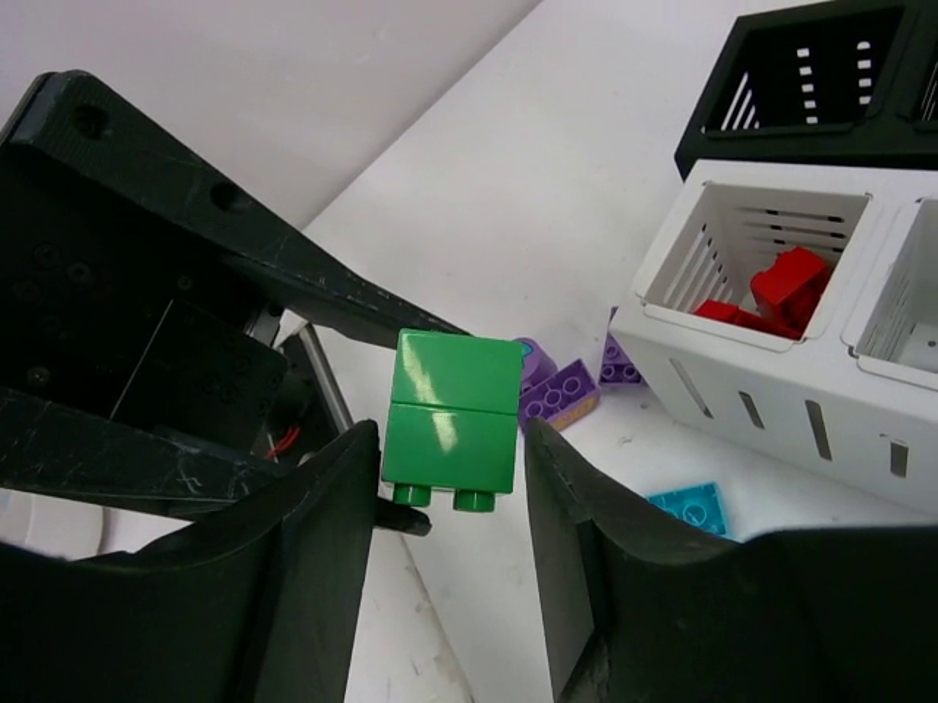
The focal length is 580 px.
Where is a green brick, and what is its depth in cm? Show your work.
Position in the image: (460, 372)
Opposite edges: (396, 365), (520, 379)
Apparent size = √((520 − 396)² + (379 − 365)²) = 125 px
True size ≈ 3.1 cm
Distance from the camera = focal length × true size / apparent size = 580 × 3.1 / 125 = 14.4 cm
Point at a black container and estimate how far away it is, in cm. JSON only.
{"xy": [828, 81], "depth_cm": 34.3}
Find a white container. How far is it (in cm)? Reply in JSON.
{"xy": [839, 403], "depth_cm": 22.4}
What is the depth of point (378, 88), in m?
0.729
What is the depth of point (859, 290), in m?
0.229
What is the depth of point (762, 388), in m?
0.251
